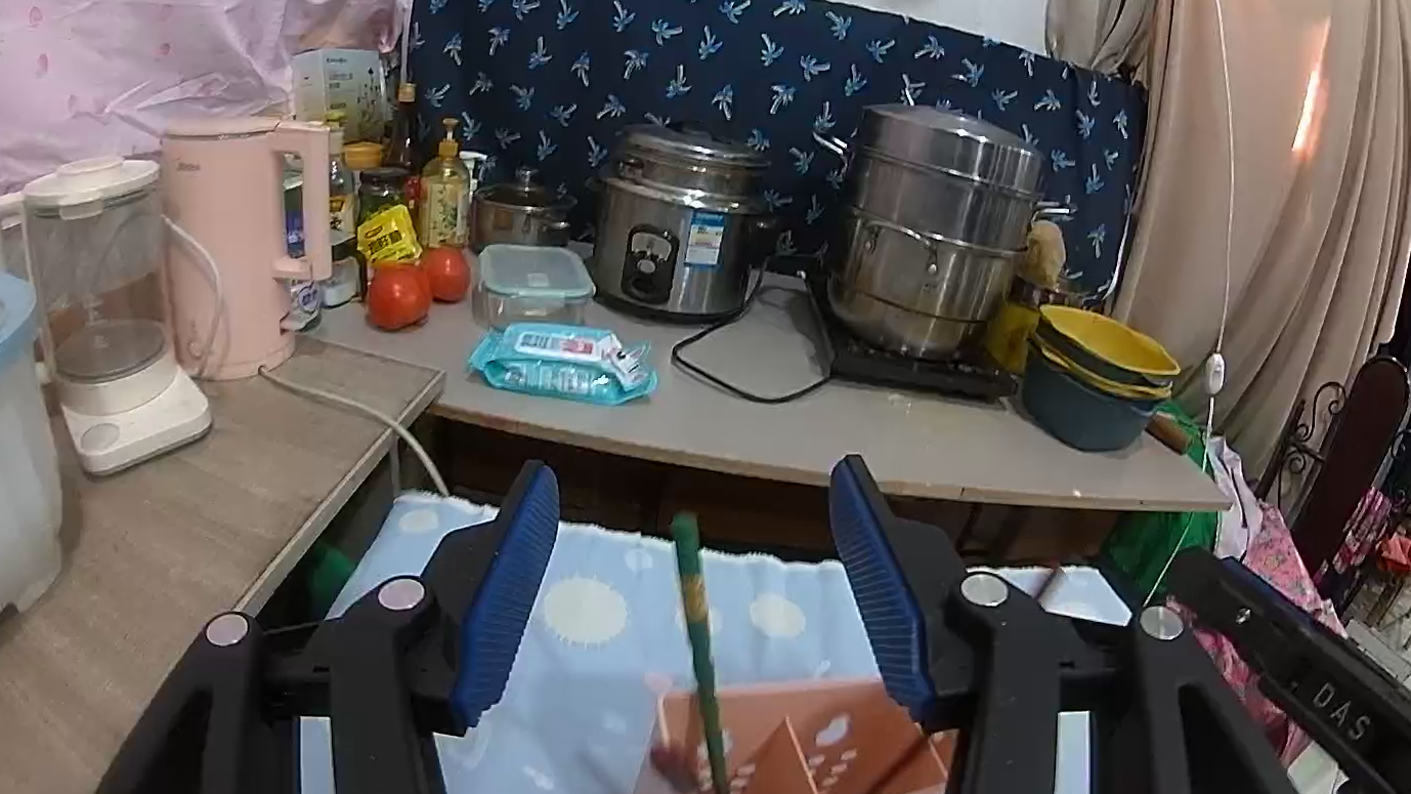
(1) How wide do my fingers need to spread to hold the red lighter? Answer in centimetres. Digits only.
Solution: red lighter not visible
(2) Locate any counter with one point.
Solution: (x=792, y=418)
